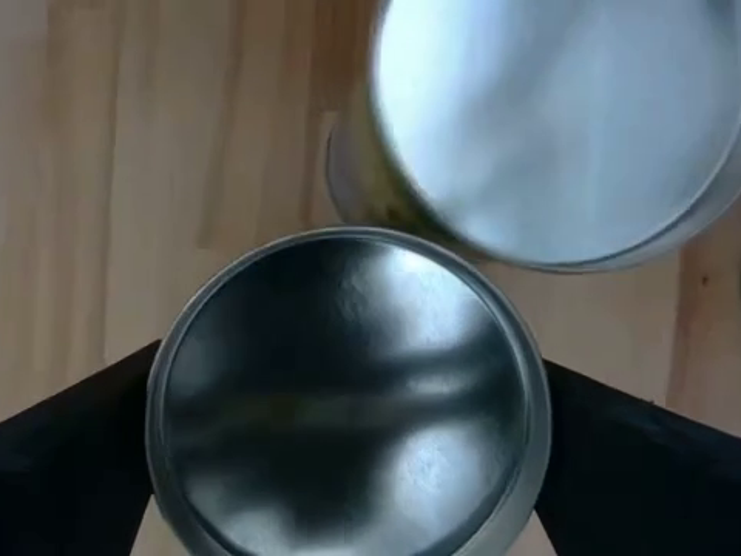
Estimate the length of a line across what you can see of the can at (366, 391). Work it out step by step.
Actual size ≈ 6.7 cm
Edges: (147, 391), (548, 391)
Apparent size = 548 - 147 = 401 px
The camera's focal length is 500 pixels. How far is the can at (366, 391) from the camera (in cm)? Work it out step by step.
Depth = focal length * actual size / apparent size = 500 * 6.7 / 401 = 8.4 cm
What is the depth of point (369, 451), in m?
0.08
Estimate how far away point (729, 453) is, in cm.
6.1
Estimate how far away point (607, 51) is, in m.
0.09
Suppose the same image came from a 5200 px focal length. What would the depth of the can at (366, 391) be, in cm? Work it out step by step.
Depth = focal length * actual size / apparent size = 5200 * 6.7 / 401 = 86.9 cm
